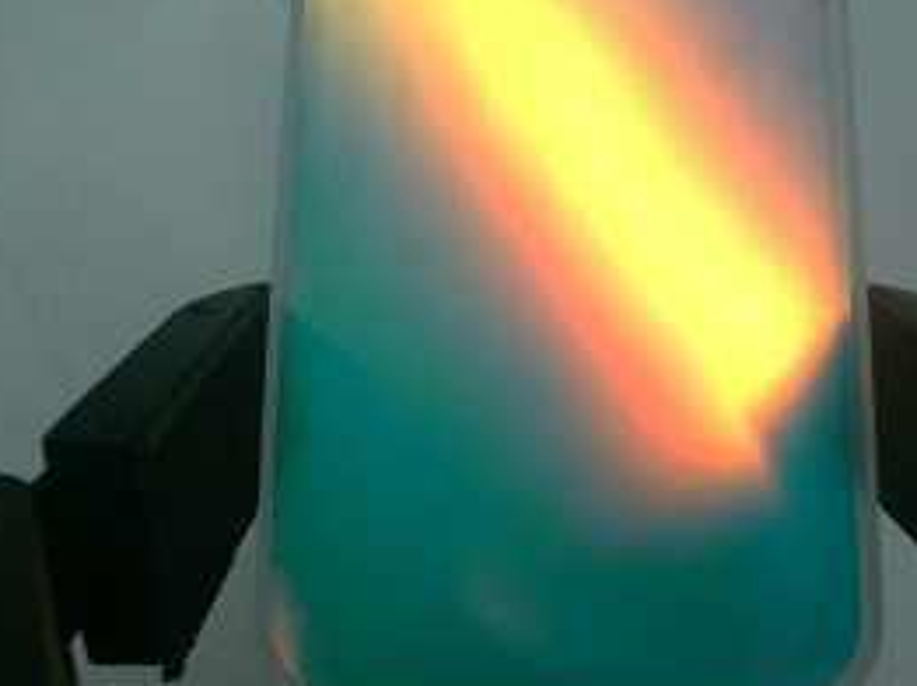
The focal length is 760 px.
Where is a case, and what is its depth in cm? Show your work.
Pixel: (565, 309)
Endpoints: (274, 294), (862, 294)
Size in the image = 862 − 274 = 588 px
Real size ≈ 6.5 cm
Distance = focal length × real size / size in the image = 760 × 6.5 / 588 = 8.4 cm
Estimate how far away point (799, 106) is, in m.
0.087
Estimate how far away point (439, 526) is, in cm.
7.8
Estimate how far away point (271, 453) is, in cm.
8.1
